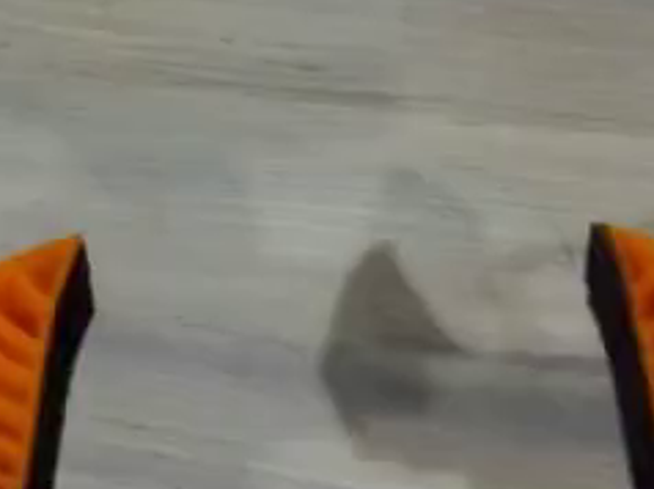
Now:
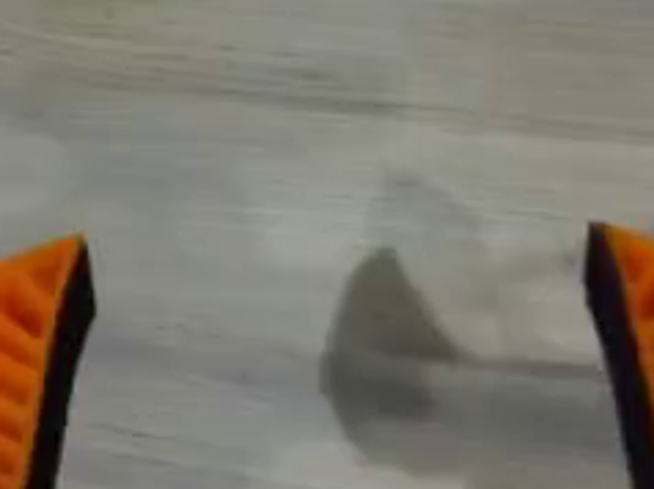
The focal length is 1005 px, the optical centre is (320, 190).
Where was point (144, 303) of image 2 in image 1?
[143, 296]
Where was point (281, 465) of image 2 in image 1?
[281, 458]
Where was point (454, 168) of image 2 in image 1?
[454, 160]
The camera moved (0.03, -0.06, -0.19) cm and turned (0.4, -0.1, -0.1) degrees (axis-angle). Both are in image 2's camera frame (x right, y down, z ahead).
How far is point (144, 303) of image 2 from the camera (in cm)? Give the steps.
Match in image 1: (143, 296)
Lens distortion: small
Corrected for the turn = (143, 296) rotated by (-0.4, 0.1, 0.1) degrees = (144, 303)
Shift in x = 144 - 144 = 0 px, too small to triangulate
Depth by eye: about 41.0 cm
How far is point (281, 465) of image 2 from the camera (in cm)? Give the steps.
Match in image 1: (281, 458)
Lens distortion: small
Corrected for the turn = (281, 458) rotated by (-0.4, 0.1, 0.1) degrees = (282, 465)
Shift in x = 282 - 281 = 1 px, too small to triangulate
Depth by eye: about 39.3 cm
